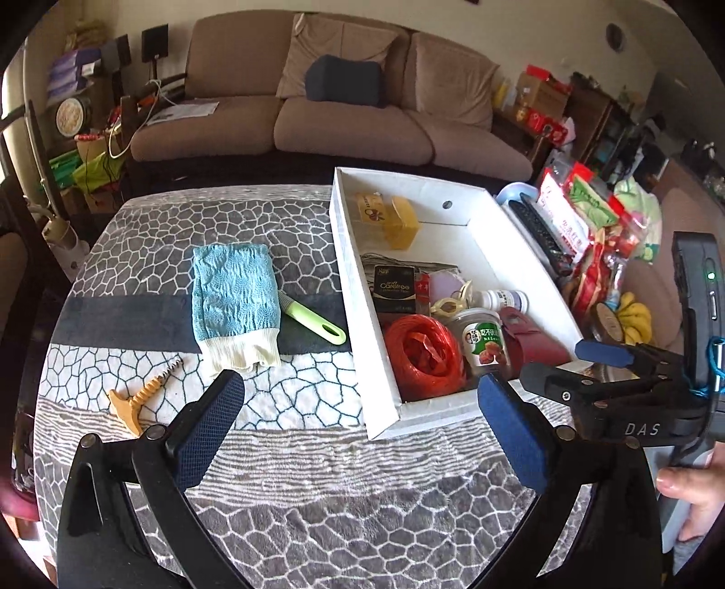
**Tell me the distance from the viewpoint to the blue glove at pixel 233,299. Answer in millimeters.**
347mm

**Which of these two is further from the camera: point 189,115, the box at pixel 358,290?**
point 189,115

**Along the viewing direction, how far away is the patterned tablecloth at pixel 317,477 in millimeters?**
245mm

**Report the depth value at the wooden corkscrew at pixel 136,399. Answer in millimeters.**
230mm

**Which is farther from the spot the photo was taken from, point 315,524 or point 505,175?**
point 505,175

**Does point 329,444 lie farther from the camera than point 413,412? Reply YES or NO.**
YES

